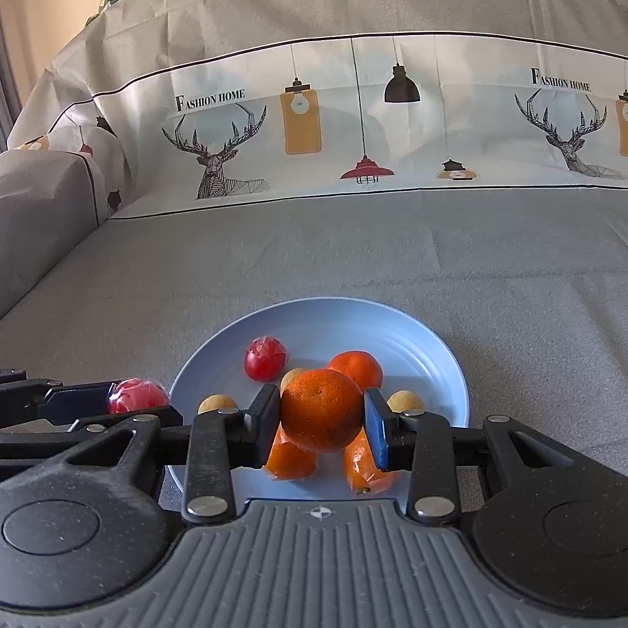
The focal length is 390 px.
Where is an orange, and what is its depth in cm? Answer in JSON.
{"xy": [321, 406], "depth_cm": 12.9}
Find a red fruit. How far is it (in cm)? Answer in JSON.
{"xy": [264, 362], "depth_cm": 27.1}
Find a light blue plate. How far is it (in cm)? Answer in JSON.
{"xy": [315, 329], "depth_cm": 30.7}
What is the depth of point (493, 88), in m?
0.513
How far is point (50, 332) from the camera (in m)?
0.361
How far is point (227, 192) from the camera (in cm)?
58.3
